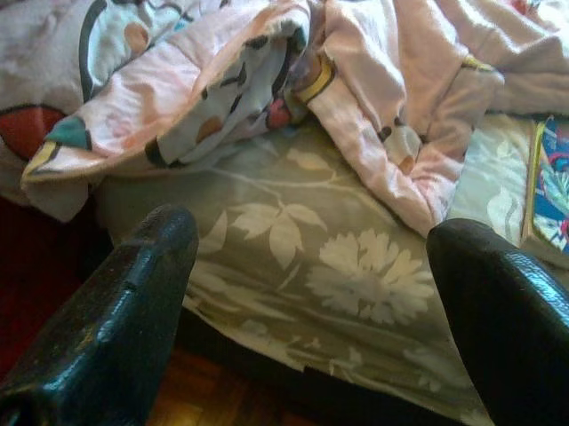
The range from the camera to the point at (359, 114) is 13.5 in.
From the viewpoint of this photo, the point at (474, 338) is 3.1 in away.
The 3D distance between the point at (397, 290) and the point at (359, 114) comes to 6.6 in.
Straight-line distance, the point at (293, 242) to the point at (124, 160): 6.1 in.
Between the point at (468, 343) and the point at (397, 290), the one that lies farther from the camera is the point at (397, 290).
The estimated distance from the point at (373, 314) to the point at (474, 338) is 10.6 in.
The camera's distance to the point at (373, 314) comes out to 13.3 in.
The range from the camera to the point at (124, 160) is 10.6 in.
